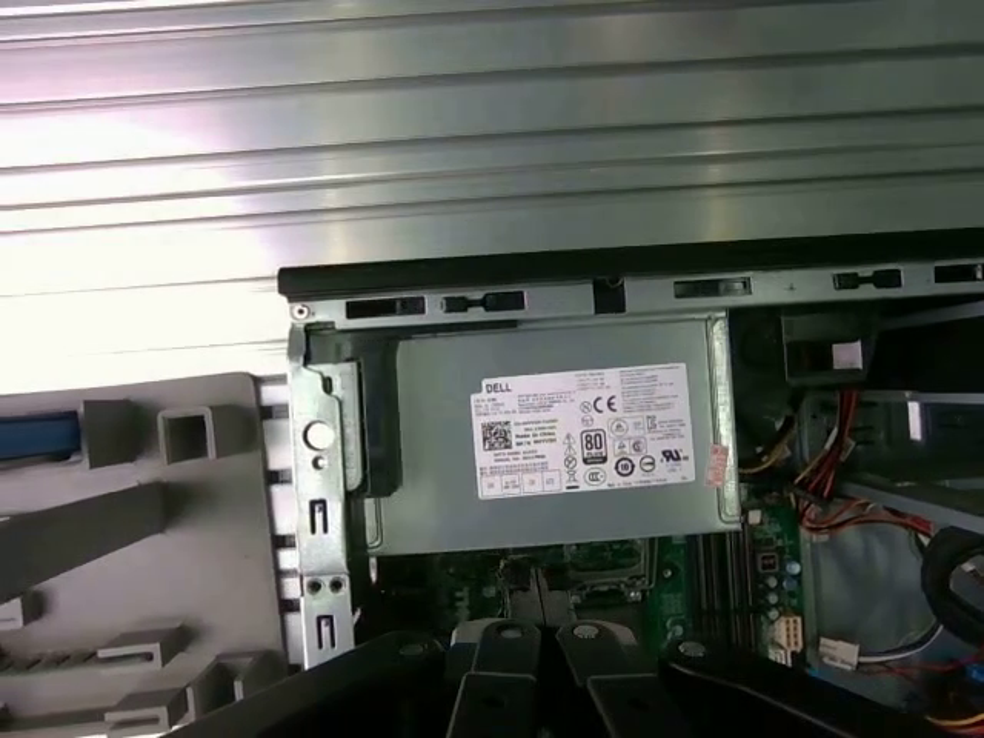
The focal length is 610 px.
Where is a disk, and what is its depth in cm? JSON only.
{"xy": [33, 435], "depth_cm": 29.9}
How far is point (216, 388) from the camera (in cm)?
36.7
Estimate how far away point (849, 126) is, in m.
0.38
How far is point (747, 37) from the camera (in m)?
0.38
